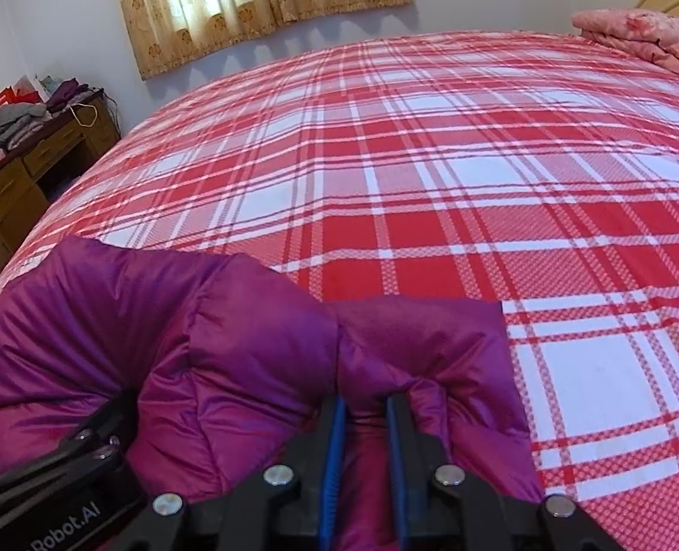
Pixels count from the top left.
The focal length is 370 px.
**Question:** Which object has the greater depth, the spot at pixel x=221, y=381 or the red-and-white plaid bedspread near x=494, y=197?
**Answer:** the red-and-white plaid bedspread near x=494, y=197

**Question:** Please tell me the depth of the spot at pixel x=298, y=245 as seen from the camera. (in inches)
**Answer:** 8.4 inches

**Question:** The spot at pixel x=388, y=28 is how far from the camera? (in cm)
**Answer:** 154.7 centimetres

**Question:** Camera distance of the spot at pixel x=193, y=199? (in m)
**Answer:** 0.302 metres

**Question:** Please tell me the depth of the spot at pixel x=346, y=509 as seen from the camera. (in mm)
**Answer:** 85 millimetres

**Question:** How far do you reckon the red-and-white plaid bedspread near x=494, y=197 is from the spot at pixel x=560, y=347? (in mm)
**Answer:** 111 millimetres

